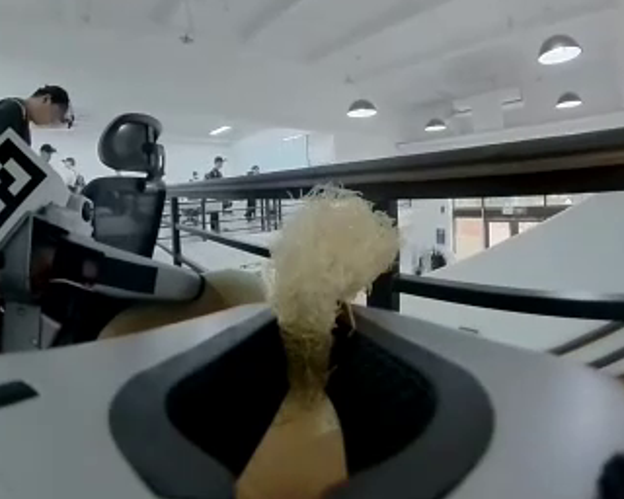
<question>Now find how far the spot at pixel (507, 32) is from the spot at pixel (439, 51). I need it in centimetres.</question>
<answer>133.0cm.</answer>
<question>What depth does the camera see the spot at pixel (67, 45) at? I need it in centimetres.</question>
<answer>278.3cm.</answer>
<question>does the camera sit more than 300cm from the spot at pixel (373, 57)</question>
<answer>Yes.</answer>
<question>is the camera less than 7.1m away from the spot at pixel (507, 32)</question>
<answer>Yes.</answer>
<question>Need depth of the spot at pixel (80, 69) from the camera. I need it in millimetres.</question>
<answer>3087mm.</answer>
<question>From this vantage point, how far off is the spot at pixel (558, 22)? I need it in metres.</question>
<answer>3.029m.</answer>
